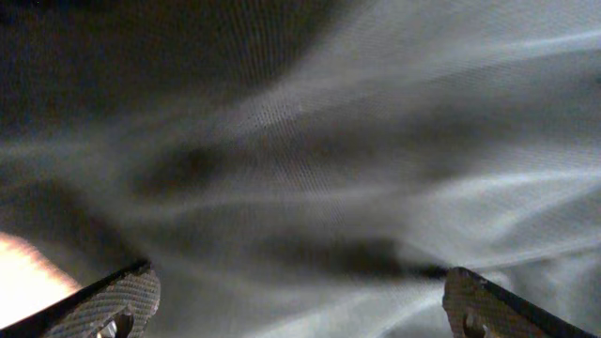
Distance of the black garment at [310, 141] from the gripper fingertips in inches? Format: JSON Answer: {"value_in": 1.7}
